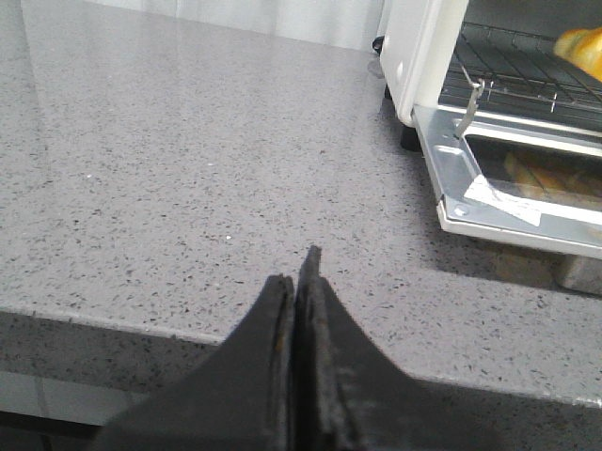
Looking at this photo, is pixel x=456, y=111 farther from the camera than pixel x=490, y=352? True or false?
True

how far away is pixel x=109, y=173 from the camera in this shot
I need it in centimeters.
28.5

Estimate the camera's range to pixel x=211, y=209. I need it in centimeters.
26.6

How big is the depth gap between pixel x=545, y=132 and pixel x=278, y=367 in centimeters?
27.1

